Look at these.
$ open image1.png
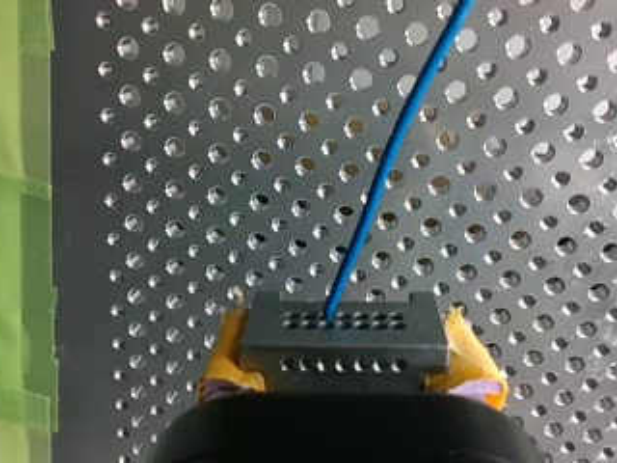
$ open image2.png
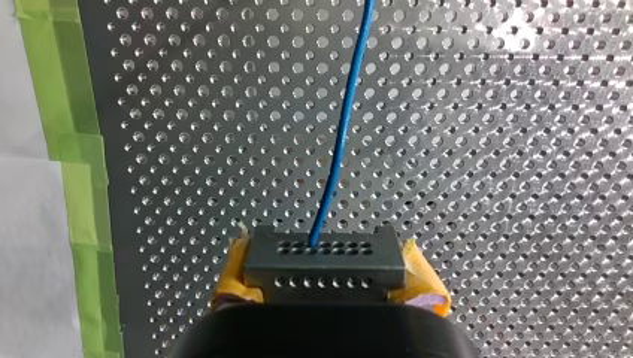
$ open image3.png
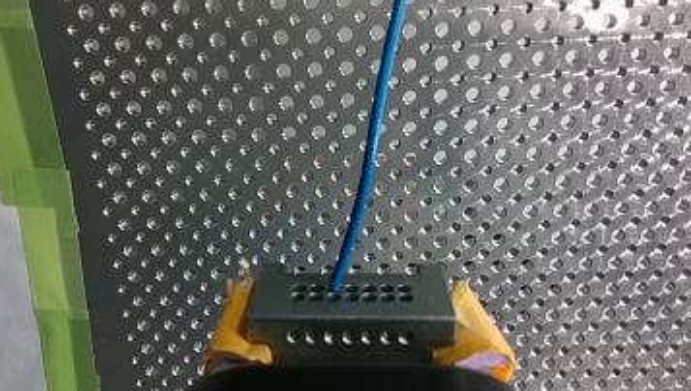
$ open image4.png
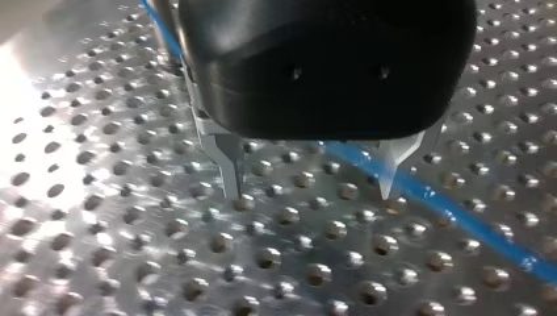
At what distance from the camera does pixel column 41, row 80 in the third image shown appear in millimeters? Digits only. 379
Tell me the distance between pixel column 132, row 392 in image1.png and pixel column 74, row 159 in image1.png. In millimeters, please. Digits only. 132
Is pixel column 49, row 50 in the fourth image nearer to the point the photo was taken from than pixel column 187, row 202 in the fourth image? nope
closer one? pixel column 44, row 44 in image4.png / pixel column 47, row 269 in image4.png pixel column 47, row 269 in image4.png
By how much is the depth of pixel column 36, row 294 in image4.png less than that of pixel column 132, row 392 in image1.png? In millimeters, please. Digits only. 176
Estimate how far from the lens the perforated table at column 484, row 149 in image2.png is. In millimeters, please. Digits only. 389
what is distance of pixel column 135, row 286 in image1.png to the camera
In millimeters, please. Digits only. 297
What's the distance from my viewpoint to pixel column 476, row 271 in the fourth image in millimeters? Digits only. 147
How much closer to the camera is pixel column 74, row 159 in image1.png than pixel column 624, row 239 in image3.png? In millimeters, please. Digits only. 125
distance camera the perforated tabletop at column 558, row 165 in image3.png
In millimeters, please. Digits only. 387
